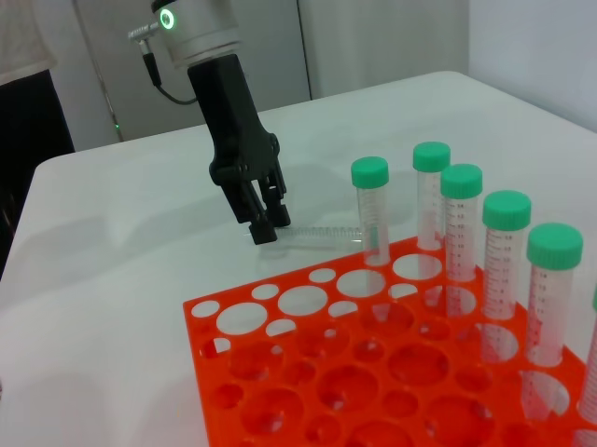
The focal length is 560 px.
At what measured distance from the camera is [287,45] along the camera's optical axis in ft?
6.632

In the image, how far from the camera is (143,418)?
1.147ft

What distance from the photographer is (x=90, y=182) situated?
666 mm

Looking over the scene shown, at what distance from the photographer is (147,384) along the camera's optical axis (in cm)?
37.4

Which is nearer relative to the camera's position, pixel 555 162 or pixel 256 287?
pixel 256 287

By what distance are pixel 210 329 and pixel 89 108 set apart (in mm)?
1891

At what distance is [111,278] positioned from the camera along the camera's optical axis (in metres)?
0.485

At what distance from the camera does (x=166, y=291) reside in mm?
460

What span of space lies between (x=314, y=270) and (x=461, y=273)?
93 mm

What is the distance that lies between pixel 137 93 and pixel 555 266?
1.967 m

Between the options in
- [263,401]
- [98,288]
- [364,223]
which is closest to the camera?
[263,401]

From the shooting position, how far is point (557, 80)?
67.5 centimetres

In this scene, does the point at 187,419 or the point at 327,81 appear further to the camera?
the point at 327,81

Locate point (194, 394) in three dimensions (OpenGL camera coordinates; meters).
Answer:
(-0.070, -0.108, -0.362)

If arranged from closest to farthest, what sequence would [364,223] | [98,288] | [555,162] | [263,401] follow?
[263,401]
[364,223]
[98,288]
[555,162]

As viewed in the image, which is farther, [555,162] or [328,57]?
[328,57]

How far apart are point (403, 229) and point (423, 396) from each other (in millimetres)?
246

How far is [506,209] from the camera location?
266 mm

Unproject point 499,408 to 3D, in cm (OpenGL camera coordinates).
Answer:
(9.0, -8.5, -26.4)

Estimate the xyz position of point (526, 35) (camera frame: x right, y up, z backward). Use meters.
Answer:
(0.275, 0.235, -0.708)

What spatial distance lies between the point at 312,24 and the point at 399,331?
5.510 feet

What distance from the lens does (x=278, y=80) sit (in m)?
2.075

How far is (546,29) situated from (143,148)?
51.5 cm
